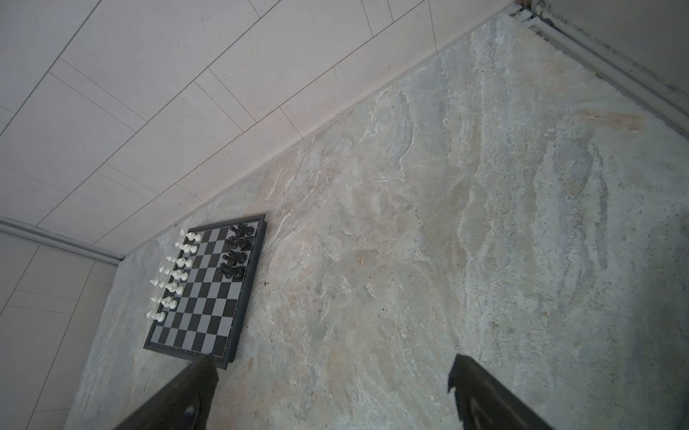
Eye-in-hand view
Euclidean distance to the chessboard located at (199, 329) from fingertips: 42.7 centimeters
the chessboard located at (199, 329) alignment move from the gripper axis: left 23.2 centimeters; down 25.3 centimeters
